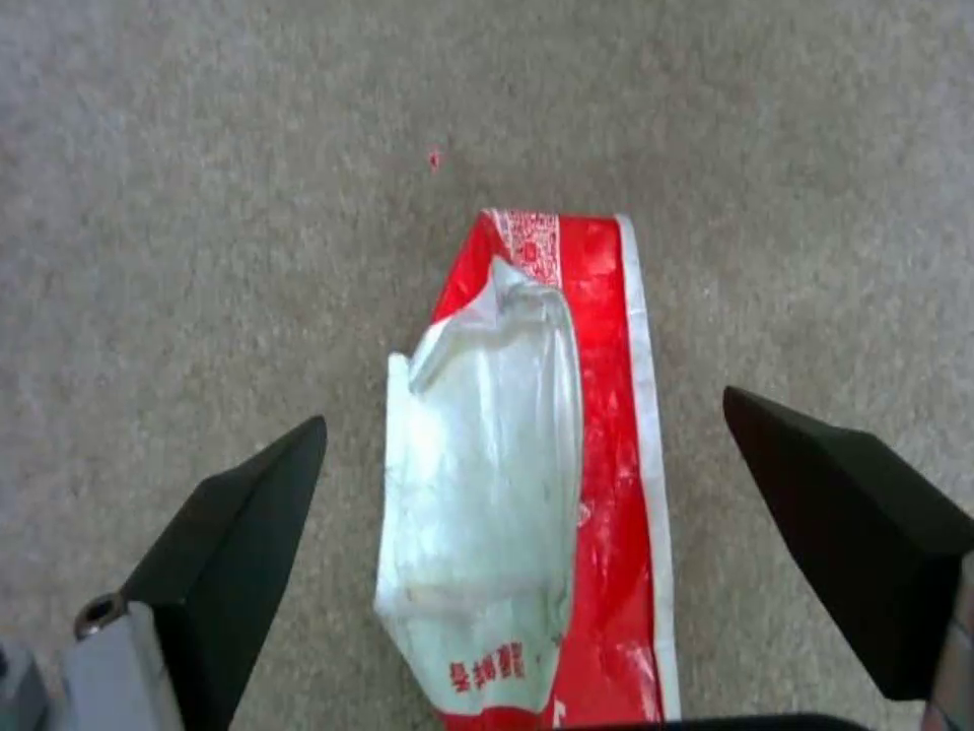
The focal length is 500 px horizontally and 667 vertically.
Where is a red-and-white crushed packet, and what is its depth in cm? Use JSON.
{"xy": [488, 668], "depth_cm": 15.8}
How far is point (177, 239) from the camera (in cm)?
18.6
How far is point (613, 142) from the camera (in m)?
0.22
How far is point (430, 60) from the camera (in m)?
0.21
